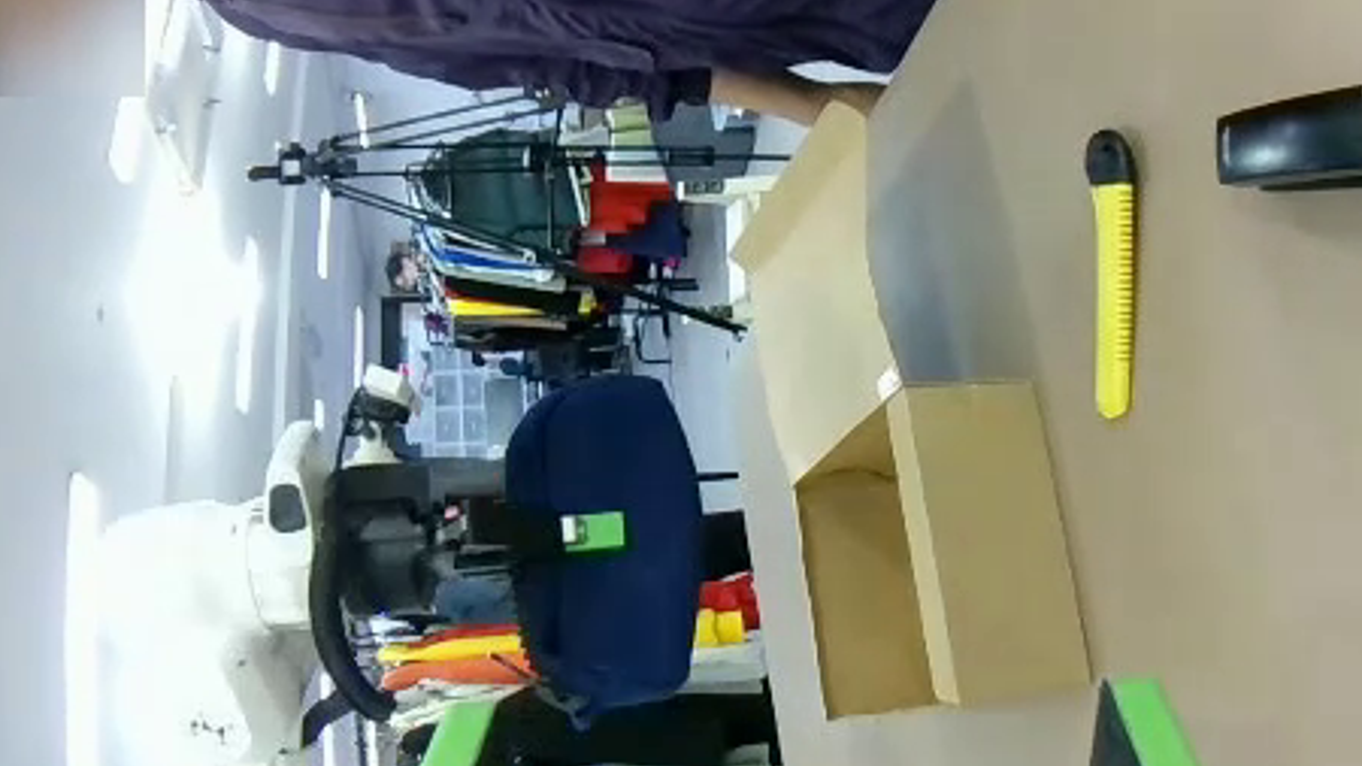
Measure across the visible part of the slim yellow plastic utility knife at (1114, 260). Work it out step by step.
Real span ≈ 14.2 cm
Opposite edges: (1108, 131), (1123, 412)
Span in the image = √((1123 - 1108)² + (412 - 131)²) = 281 px
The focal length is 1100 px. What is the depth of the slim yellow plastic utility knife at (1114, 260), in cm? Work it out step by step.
Distance = focal length · real span / span in the image = 1100 · 14.2 / 281 = 55.6 cm
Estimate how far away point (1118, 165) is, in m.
0.514
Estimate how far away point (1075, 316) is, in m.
0.587
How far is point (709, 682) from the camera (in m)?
2.153
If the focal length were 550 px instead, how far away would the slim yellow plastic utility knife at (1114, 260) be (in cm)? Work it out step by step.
Distance = focal length · real span / span in the image = 550 · 14.2 / 281 = 27.8 cm
